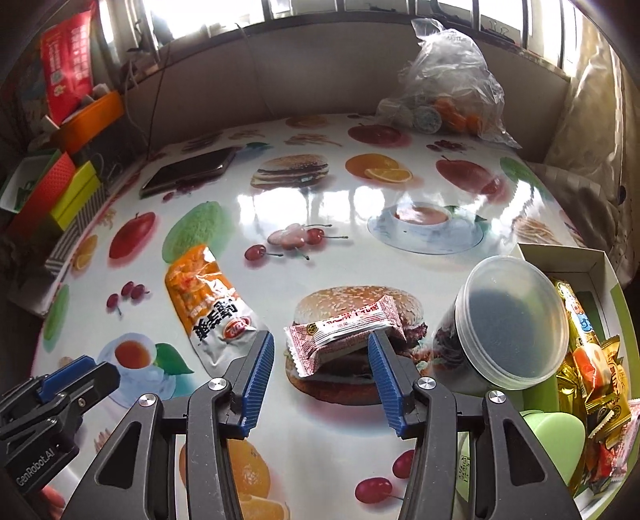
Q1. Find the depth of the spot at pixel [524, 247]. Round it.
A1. roughly 13cm

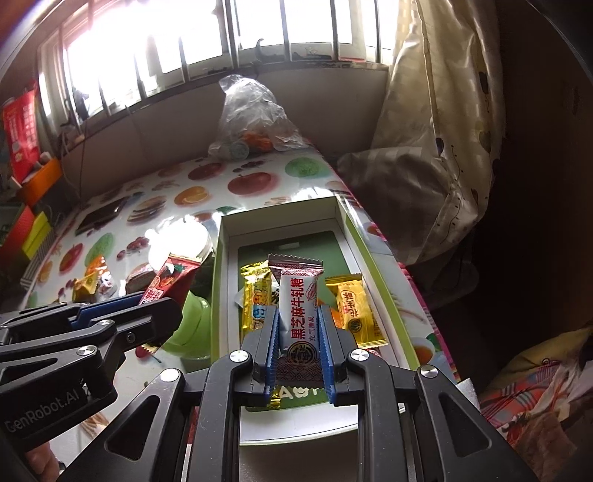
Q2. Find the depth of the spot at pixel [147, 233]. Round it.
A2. roughly 33cm

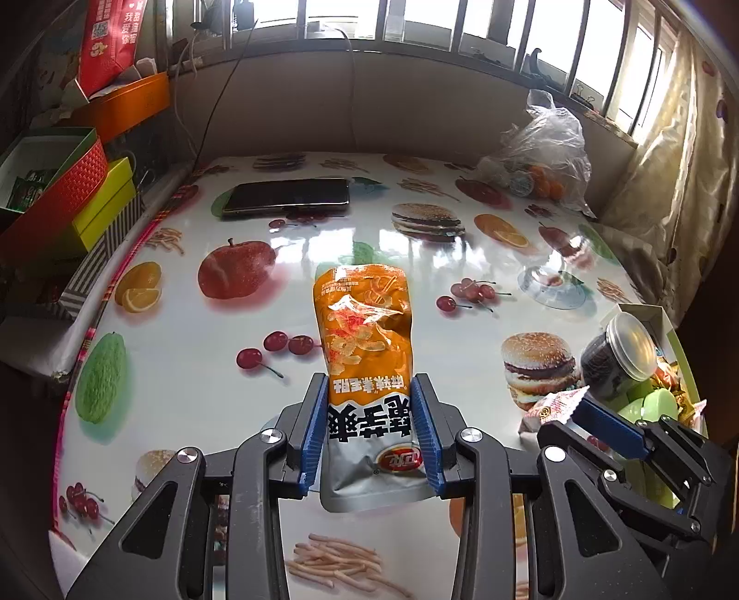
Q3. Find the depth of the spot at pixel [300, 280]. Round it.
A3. roughly 26cm

